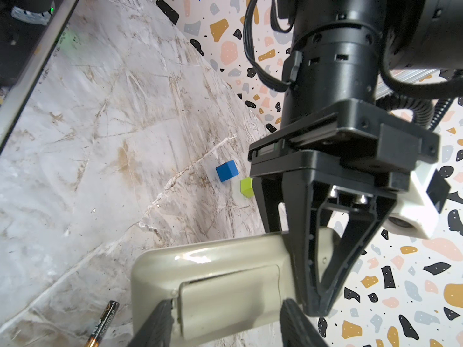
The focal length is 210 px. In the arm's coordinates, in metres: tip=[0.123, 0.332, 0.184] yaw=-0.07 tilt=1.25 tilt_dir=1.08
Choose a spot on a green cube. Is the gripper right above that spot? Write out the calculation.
Green cube: pixel (244, 187)
Spot straight below the gripper: (200, 313)
Error right in the picture: about 0.254 m
Error up in the picture: about 0.253 m
Picture right, in the arm's axes = (cos(yaw), sin(yaw)) = (cos(-0.07), sin(-0.07)) = (0.998, -0.070)
Picture up, in the arm's axes = (-sin(yaw), cos(yaw)) = (0.070, 0.998)
Move = error right * picture right + error up * picture up = 0.254 * (0.998, -0.070) + 0.253 * (0.070, 0.998) = (0.271, 0.235) m
New position = tip + move = (0.123, 0.332) + (0.271, 0.235) = (0.394, 0.567) m
Length of the move = sqrt(0.271^2 + 0.235^2) = 0.359 m
Lined up (within 0.02 m)? 0.359 >= 0.02, so no
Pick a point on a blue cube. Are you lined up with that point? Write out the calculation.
Blue cube: pixel (227, 170)
Spot straight below the gripper: (200, 313)
Error right in the picture: about 0.177 m
Error up in the picture: about 0.247 m
Picture right, in the arm's axes = (cos(yaw), sin(yaw)) = (cos(-0.07), sin(-0.07)) = (0.998, -0.070)
Picture up, in the arm's axes = (-sin(yaw), cos(yaw)) = (0.070, 0.998)
Move = error right * picture right + error up * picture up = 0.177 * (0.998, -0.070) + 0.247 * (0.070, 0.998) = (0.194, 0.234) m
New position = tip + move = (0.123, 0.332) + (0.194, 0.234) = (0.317, 0.566) m
Length of the move = sqrt(0.194^2 + 0.234^2) = 0.304 m
Lined up (within 0.02 m)? 0.304 >= 0.02, so no
